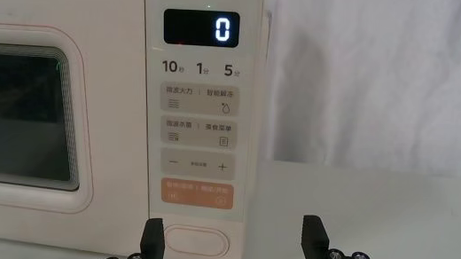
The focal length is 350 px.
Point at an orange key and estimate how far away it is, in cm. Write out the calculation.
Pixel: (199, 192)
Edges: (161, 189), (233, 197)
Apparent span = sqrt((233 - 161)^2 + (197 - 189)^2) = 72 px
True span: about 5.8 cm
Distance = focal length * true span / apparent span = 350 * 5.8 / 72 = 28.2 cm
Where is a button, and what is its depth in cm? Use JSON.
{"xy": [194, 241], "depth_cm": 29.1}
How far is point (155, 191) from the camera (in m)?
0.280
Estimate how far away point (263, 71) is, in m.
0.261
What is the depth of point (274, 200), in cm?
42.9
